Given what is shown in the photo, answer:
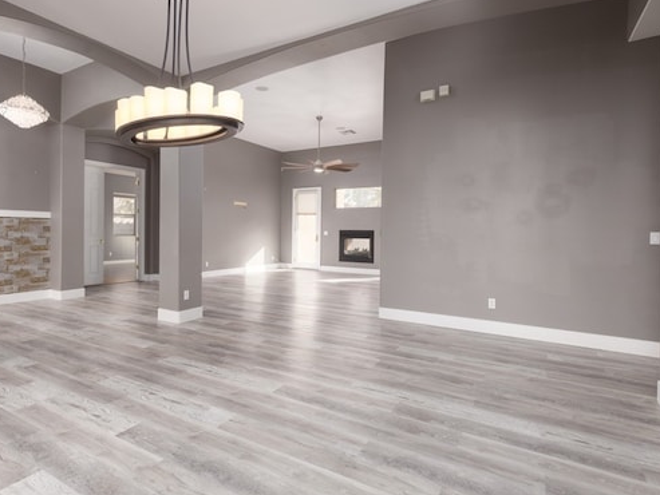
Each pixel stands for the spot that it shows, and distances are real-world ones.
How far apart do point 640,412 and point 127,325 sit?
15.6 feet

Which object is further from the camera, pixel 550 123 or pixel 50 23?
pixel 550 123

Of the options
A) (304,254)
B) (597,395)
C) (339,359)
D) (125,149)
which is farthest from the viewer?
(304,254)

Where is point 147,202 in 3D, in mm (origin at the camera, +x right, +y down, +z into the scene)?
(-4235, -1042, 8749)

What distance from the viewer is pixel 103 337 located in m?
3.98

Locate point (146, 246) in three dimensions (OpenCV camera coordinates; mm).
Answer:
(-4238, -19, 8717)

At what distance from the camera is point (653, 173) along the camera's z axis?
12.8 ft

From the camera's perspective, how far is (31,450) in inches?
76.5

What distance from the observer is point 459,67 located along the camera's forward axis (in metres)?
4.71

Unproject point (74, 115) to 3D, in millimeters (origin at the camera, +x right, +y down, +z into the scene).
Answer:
(-3855, -1985, 5563)

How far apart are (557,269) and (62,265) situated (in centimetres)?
688

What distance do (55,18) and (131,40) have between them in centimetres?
67

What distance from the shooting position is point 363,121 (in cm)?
863

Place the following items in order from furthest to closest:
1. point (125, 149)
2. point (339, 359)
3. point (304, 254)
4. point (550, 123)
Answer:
1. point (304, 254)
2. point (125, 149)
3. point (550, 123)
4. point (339, 359)

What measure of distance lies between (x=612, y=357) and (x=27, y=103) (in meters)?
6.83

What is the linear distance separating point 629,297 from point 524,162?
5.46 ft

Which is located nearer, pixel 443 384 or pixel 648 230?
pixel 443 384

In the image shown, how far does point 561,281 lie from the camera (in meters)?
4.29

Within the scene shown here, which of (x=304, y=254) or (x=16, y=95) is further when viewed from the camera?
(x=304, y=254)

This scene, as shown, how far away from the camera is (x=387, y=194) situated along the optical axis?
17.0 ft

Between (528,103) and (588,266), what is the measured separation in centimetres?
184

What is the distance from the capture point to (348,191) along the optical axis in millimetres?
11047

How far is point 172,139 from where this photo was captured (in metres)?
2.84
